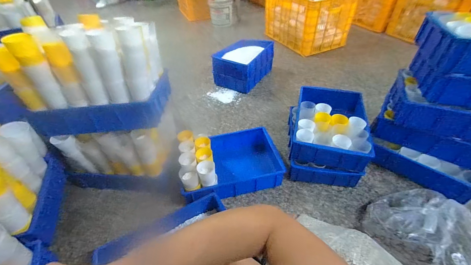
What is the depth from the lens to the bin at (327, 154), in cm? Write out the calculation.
Edges: (332, 88), (332, 168)
Actual span across the line of sight ~ 33.3 cm
Span in pixels = 168 - 88 = 80 px
Focal length ~ 220 px
Distance from the camera = focal length * actual span / span in pixels = 220 * 33.3 / 80 = 91.6 cm
